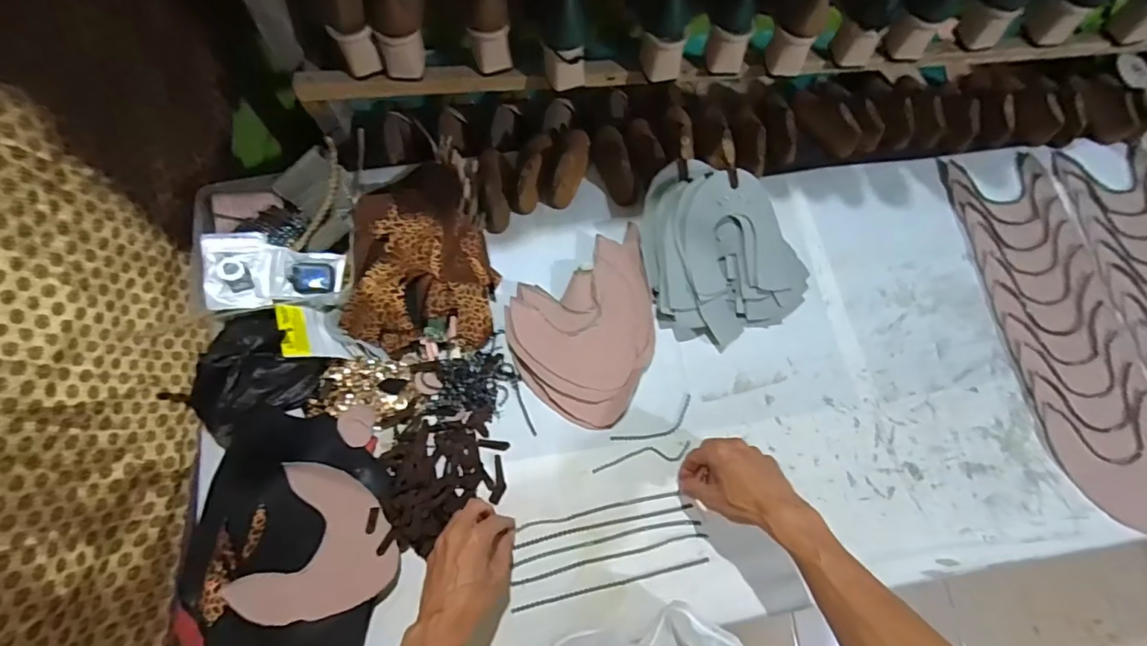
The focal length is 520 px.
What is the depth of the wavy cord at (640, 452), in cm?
65.8
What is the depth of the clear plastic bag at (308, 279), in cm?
68.4
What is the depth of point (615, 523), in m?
0.626
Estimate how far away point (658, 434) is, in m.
0.683
